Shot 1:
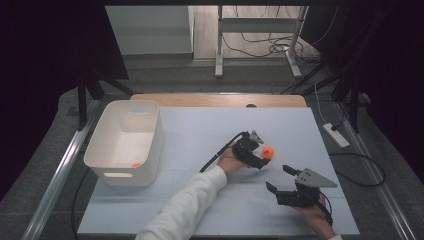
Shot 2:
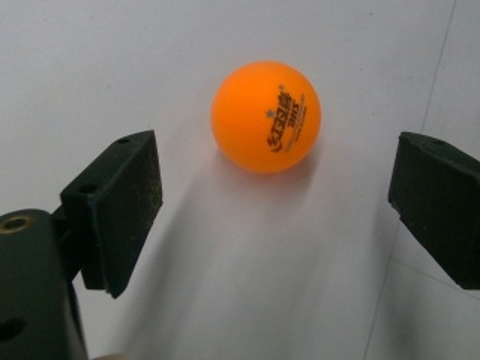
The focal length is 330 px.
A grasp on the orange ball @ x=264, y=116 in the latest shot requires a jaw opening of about 1.4 in.
